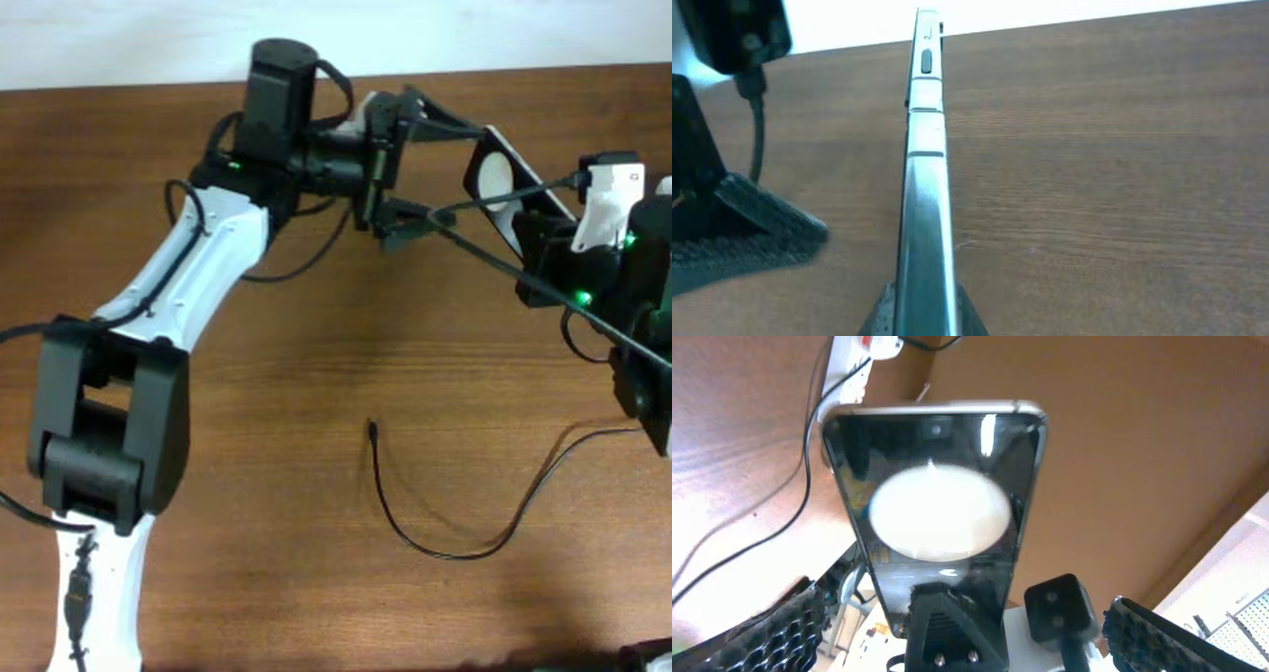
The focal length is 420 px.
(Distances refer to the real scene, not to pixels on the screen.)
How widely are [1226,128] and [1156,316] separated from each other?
0.514 feet

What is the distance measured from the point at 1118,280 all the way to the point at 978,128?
0.583 feet

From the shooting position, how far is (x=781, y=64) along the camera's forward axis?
0.550 meters

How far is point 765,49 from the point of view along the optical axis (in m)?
0.201

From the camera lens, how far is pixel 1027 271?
312 mm

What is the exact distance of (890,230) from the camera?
0.360 meters

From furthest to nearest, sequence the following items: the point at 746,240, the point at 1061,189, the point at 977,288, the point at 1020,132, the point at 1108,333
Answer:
1. the point at 1020,132
2. the point at 1061,189
3. the point at 977,288
4. the point at 1108,333
5. the point at 746,240

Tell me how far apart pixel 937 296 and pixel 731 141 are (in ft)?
1.682

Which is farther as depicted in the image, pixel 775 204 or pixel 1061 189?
pixel 1061 189

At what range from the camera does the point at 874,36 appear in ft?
1.633

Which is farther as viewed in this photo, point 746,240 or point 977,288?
point 977,288

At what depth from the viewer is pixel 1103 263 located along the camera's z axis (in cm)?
30.1

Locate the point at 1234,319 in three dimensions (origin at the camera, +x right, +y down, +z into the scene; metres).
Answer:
(0.155, 0.089, 0.266)

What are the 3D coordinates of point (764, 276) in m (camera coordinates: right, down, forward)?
(-0.187, 0.098, 0.369)

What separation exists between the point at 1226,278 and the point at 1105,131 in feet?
0.449

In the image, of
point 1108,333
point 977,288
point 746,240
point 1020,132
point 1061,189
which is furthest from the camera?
point 1020,132

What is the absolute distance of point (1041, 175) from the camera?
352 mm

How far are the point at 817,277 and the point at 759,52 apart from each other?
0.218m

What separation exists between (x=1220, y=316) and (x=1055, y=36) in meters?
0.286

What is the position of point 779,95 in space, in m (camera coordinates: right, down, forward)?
(-0.243, -0.093, 0.512)

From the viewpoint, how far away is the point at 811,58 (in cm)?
53.5

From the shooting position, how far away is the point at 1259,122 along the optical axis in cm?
32.9

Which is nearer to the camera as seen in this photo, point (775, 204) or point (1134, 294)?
point (775, 204)
